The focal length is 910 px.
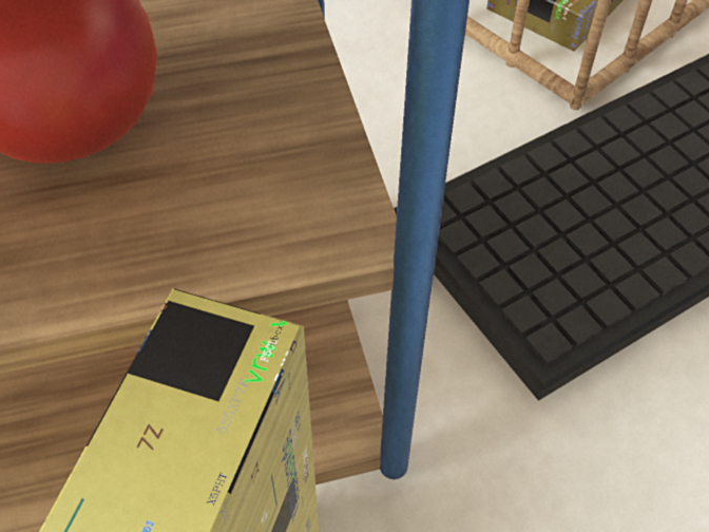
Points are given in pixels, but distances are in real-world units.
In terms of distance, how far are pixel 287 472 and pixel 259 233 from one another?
0.251 feet

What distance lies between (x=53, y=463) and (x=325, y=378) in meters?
0.13

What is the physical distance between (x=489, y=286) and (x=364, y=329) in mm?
66

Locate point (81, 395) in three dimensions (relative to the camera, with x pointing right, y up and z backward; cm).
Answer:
(-12.7, -6.0, -42.5)

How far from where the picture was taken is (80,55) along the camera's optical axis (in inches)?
10.60

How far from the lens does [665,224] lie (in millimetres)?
480

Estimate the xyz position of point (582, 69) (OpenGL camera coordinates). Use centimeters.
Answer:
(13.3, 11.5, -52.8)

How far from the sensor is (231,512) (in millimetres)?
220

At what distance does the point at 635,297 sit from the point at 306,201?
21.9 centimetres

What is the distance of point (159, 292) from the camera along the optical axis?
28.2cm

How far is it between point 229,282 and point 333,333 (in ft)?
0.54

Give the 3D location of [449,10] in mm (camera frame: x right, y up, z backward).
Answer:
(21, 57, -201)

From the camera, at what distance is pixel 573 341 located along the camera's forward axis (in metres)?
0.44

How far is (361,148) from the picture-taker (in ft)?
1.04

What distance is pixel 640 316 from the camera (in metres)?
0.45

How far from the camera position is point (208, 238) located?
0.29m

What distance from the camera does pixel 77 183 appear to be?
30.8cm
